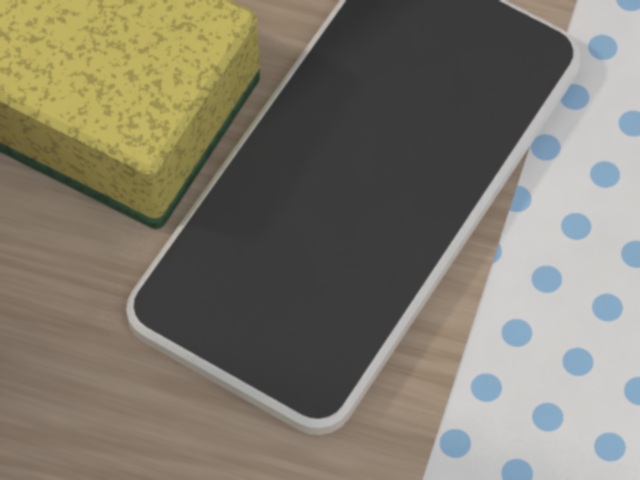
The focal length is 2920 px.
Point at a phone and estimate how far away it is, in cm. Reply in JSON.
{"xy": [351, 200], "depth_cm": 84.2}
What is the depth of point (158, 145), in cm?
81.8
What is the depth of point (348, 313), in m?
0.83
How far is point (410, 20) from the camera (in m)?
0.87
